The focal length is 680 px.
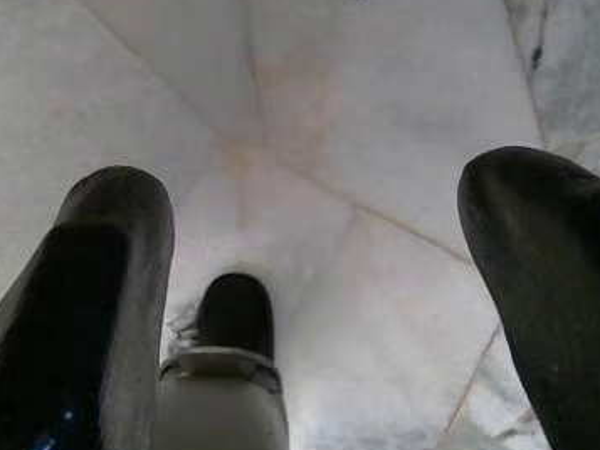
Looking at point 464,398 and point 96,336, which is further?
point 464,398

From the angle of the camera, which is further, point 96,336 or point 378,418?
point 378,418

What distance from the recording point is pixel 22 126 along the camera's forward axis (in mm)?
648

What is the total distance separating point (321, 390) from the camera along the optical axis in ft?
2.143

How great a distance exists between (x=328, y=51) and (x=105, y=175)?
1.927ft

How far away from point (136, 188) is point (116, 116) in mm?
587

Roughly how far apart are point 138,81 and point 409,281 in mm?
323

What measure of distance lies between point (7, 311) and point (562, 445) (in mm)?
63

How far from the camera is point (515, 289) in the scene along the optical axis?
0.091m

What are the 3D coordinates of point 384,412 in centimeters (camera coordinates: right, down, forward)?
(7.6, 17.2, 65.6)

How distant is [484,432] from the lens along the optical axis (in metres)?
0.659

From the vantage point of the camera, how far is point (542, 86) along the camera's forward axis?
2.207ft

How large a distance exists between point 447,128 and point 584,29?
0.167 meters

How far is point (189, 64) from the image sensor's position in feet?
2.144

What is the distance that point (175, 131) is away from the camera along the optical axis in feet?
2.139

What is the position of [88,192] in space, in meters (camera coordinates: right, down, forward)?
(-0.029, -0.004, 0.090)

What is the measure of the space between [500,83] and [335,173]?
0.182 meters

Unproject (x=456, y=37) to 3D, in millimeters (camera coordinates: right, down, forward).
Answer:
(151, -183, 668)

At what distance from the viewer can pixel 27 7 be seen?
650 mm

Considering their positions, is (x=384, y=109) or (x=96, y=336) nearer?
(x=96, y=336)

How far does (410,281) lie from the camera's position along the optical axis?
0.656 meters
